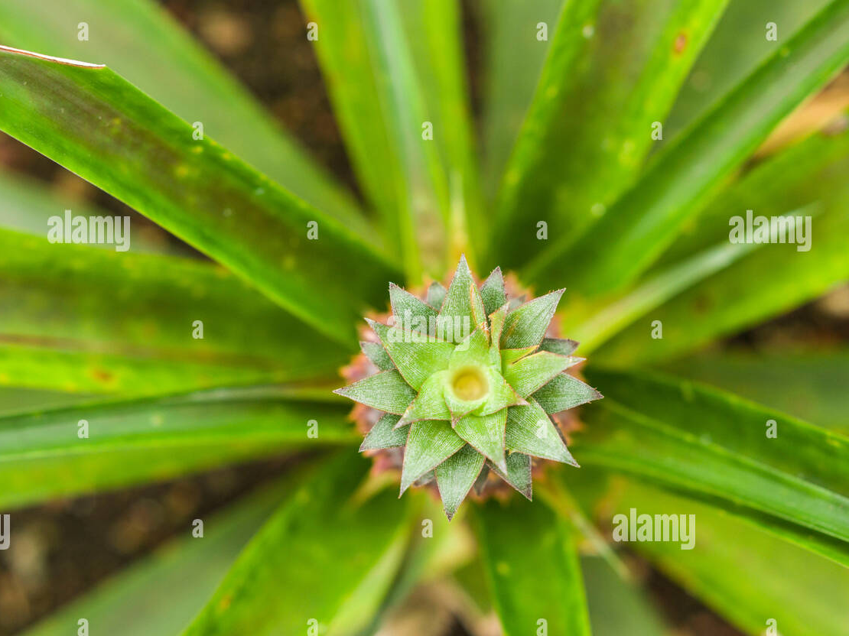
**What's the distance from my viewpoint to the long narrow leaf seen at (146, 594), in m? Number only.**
0.507

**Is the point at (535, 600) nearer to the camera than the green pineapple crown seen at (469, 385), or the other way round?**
green pineapple crown seen at (469, 385)

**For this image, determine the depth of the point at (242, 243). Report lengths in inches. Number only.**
13.2

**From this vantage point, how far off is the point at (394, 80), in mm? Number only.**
355

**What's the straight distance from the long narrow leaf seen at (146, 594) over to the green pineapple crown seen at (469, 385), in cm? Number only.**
28.5

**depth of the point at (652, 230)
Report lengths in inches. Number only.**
13.7

